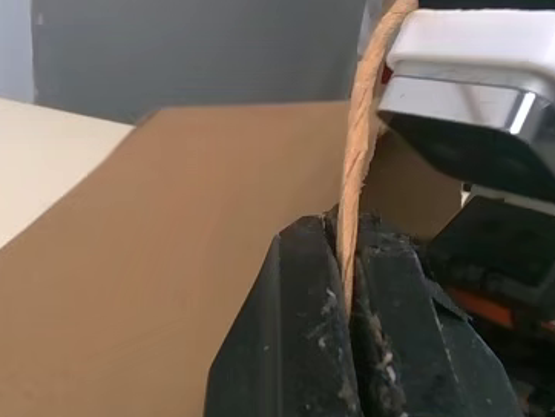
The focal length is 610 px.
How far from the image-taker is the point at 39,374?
0.140 m

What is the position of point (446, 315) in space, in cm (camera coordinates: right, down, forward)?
(1.9, 1.2, 6.8)

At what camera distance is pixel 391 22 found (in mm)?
116

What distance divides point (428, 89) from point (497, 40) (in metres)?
0.014

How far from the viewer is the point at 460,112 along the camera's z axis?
0.339ft

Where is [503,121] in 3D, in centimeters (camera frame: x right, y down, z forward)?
(3.7, -1.4, 9.8)

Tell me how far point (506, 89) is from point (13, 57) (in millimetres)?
924

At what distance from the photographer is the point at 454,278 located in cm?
14.1

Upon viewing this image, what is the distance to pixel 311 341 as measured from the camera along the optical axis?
0.063m

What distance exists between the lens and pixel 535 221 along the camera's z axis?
0.456ft

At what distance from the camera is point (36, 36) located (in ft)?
3.015

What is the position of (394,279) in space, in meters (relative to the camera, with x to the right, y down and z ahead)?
(0.014, 0.008, 0.071)

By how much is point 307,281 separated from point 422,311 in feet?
0.044

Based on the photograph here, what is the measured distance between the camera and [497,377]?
0.205 feet

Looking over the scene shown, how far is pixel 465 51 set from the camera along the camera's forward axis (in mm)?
104

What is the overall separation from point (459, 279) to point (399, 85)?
0.053m
